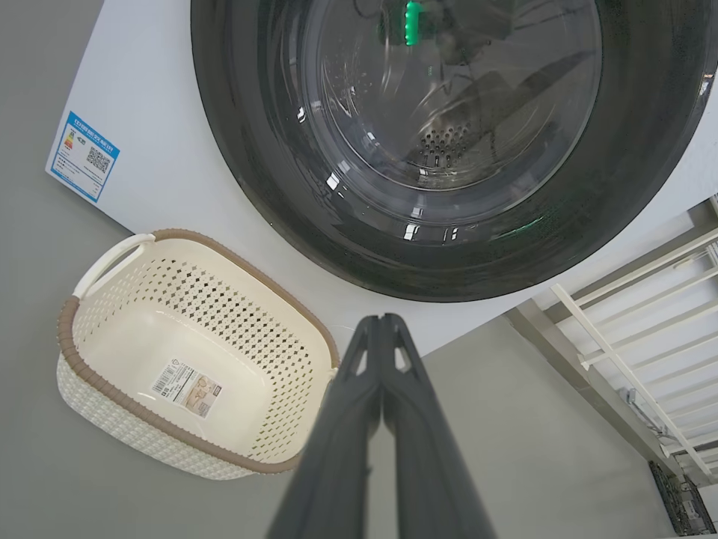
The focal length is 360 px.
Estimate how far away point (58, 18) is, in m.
0.610
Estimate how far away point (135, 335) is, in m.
0.448
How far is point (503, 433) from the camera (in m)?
0.974
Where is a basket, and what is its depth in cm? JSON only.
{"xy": [197, 364], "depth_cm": 48.2}
